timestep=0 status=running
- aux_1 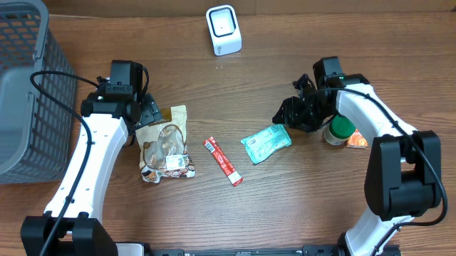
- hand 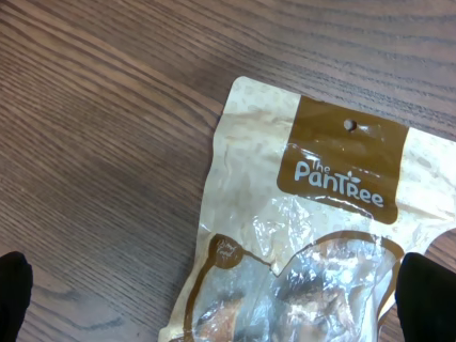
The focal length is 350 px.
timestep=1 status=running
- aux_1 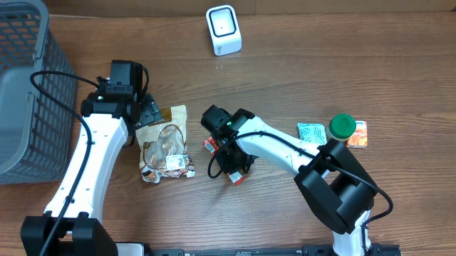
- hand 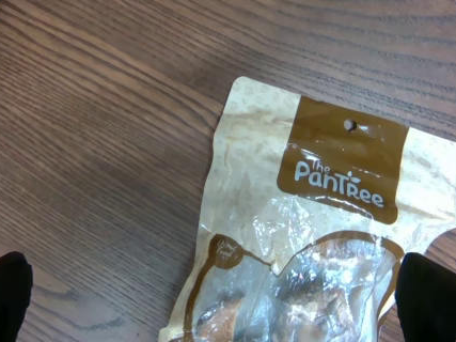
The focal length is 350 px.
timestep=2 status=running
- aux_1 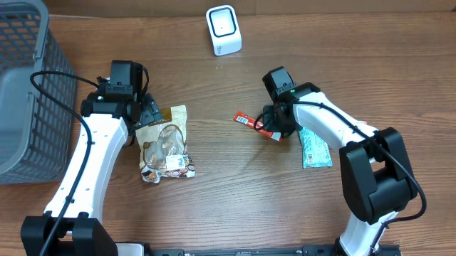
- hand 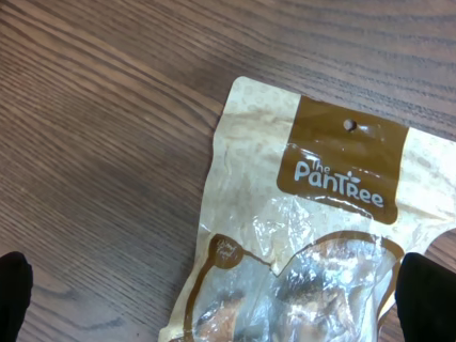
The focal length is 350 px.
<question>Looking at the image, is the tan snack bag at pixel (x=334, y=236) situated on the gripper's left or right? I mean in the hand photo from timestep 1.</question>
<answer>Right.</answer>
